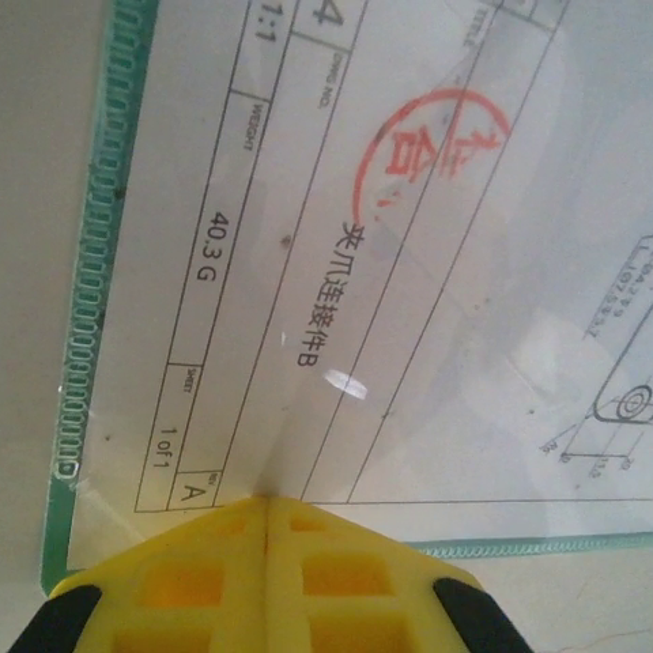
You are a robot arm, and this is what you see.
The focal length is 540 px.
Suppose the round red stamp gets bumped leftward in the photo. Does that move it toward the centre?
yes
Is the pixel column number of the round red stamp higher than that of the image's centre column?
yes
